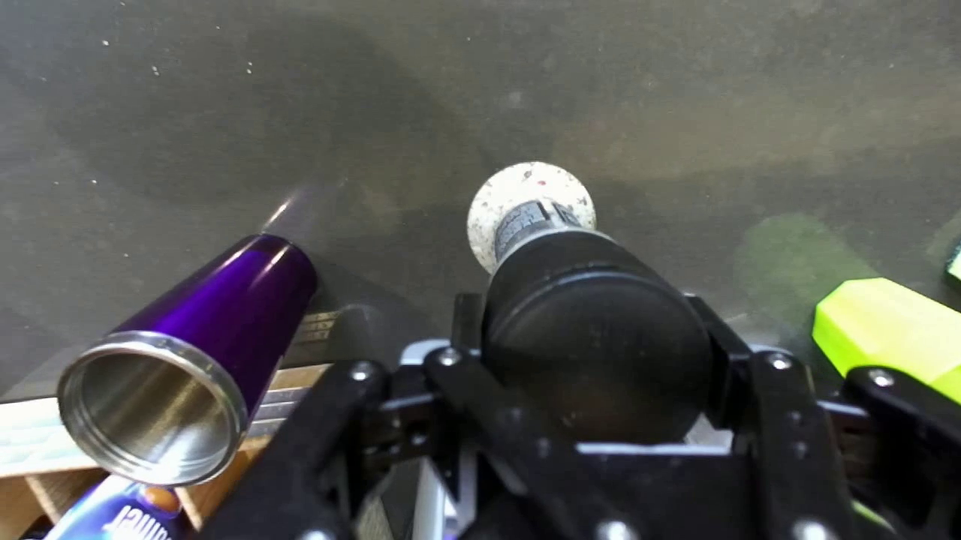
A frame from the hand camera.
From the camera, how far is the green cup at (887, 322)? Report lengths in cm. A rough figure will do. 33
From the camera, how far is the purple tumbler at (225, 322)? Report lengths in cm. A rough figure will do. 28
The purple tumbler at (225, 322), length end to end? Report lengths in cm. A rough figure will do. 16
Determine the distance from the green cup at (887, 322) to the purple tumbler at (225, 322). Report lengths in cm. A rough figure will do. 38
